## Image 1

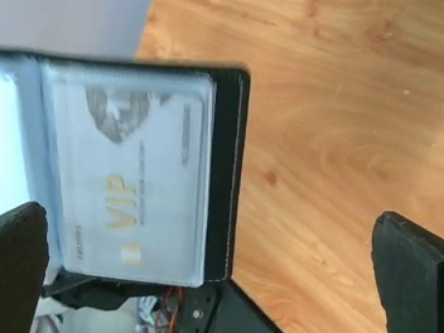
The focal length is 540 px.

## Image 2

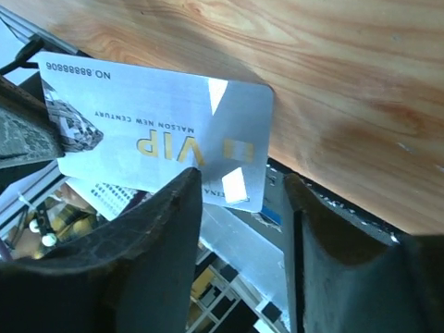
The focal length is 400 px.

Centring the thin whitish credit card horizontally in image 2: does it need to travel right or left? Right
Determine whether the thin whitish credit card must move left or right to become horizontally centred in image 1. Right
